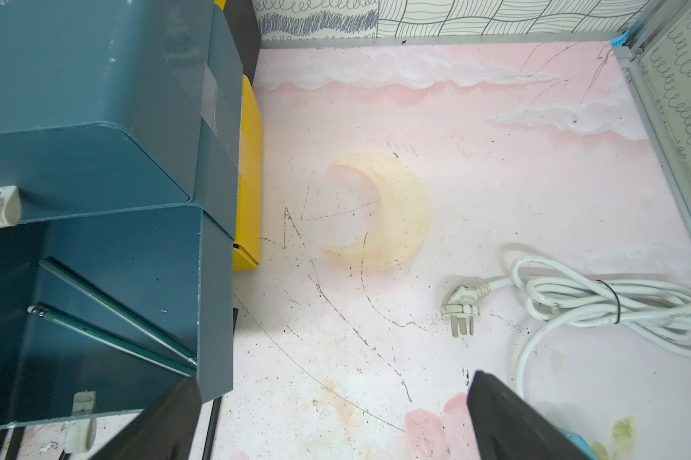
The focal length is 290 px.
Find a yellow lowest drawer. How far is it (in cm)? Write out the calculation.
Position in the image: (249, 200)
Edges: (246, 270), (251, 85)
Apparent size = √((251 − 246)² + (270 − 85)²) = 185 px
Actual size ≈ 21.0 cm
Depth = focal length × actual size ÷ apparent size = 290 × 21.0 ÷ 185 = 32.9 cm
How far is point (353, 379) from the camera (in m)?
0.287
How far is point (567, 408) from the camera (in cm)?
26.5
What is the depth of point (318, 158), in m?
0.387
